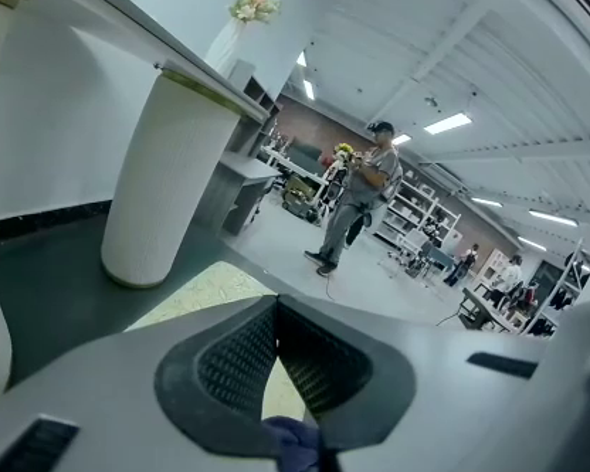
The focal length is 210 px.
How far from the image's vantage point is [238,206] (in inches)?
78.95

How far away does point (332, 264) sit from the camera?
2738 mm

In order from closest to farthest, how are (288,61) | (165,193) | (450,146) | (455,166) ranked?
1. (165,193)
2. (288,61)
3. (450,146)
4. (455,166)

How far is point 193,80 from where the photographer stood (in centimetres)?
39.8

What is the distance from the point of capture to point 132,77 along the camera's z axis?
52.9 centimetres

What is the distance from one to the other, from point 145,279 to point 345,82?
502.6 centimetres

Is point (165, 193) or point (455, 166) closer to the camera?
point (165, 193)

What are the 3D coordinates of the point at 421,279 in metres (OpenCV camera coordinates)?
(3.008, 1.121, 4.833)

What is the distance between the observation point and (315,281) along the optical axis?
7.675ft

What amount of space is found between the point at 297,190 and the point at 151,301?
360.8cm

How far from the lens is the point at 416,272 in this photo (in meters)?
4.694

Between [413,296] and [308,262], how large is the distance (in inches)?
88.14

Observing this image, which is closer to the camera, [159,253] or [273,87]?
[159,253]

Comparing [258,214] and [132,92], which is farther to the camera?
[258,214]

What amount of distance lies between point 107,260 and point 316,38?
4141 millimetres

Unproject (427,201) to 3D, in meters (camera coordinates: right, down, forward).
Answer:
(3.784, -0.847, 5.591)

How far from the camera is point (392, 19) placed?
1599 mm

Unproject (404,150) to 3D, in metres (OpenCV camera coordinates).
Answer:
(3.071, -2.228, 5.268)

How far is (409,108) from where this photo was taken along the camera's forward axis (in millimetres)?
3604

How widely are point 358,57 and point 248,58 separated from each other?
2781 millimetres

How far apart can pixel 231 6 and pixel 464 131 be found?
456.3cm

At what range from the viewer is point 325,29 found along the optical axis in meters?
2.322

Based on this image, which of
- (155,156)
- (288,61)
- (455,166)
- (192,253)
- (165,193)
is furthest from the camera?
(455,166)
